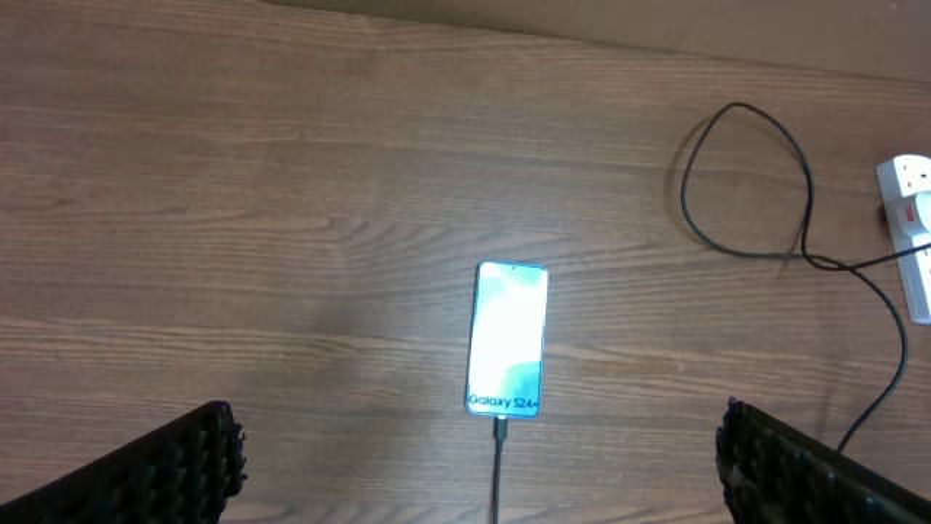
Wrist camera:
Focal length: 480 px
The phone at (509, 318) — how far ahead of the fingertips along the approach axis (millimeters)? Leave out the unit. 351
Does the phone at (509, 318) lie left or right of the jaws? right
